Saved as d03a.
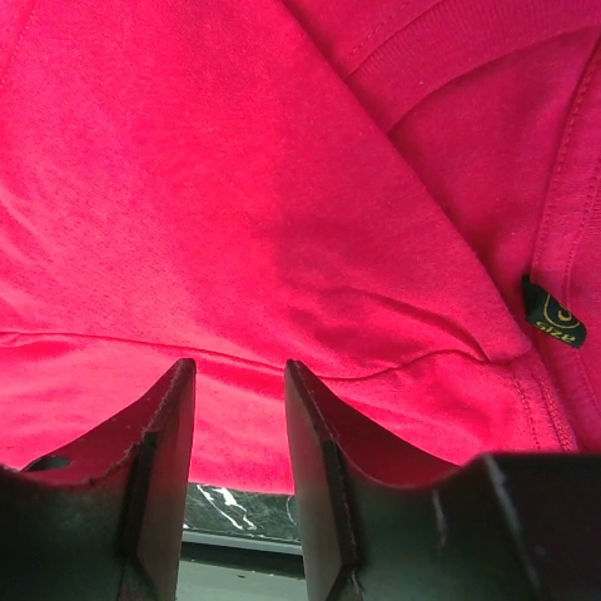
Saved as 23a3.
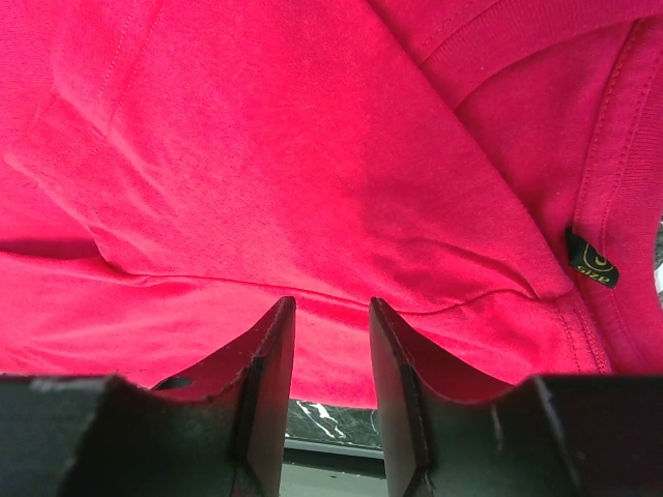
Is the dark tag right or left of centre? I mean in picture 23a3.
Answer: right
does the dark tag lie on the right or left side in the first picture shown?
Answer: right
